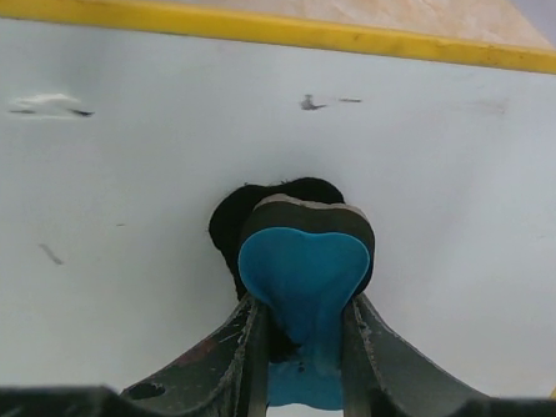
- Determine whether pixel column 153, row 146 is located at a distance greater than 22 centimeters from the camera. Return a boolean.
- False
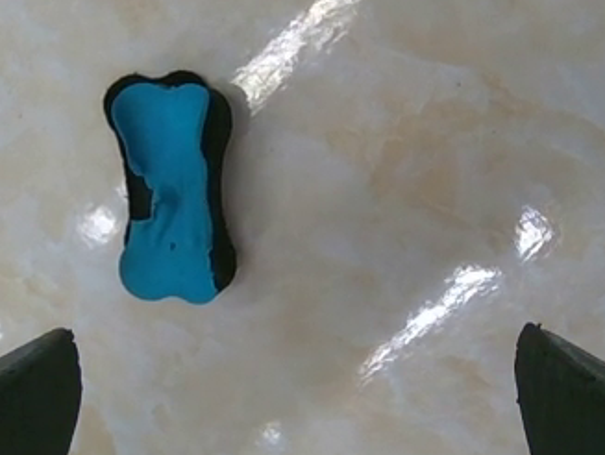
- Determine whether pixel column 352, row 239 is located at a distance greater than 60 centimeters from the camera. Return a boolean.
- False
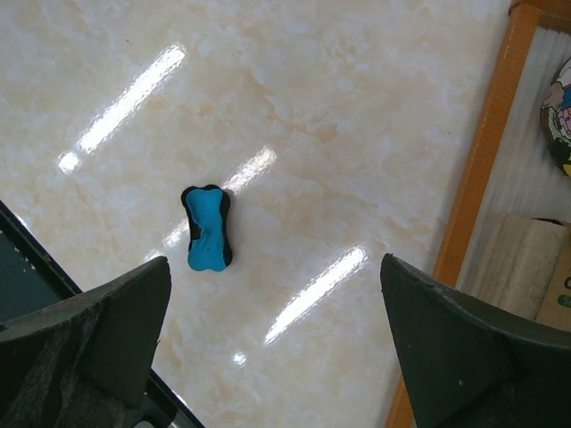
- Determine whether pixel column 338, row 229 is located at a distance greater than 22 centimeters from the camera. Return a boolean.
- True
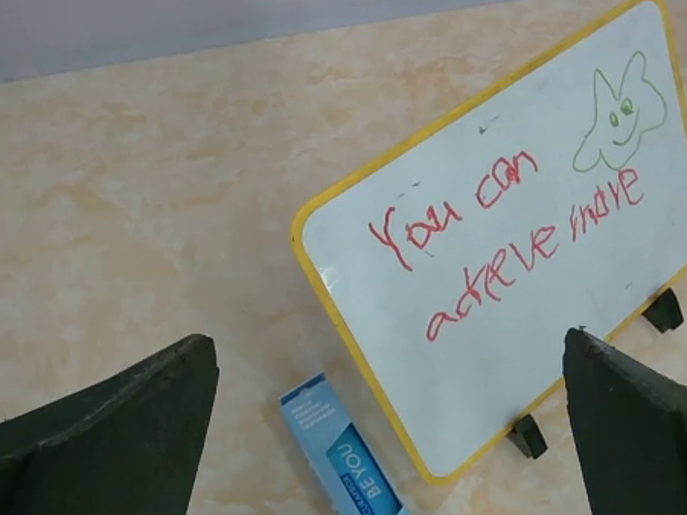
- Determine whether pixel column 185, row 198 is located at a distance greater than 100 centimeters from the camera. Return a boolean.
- False
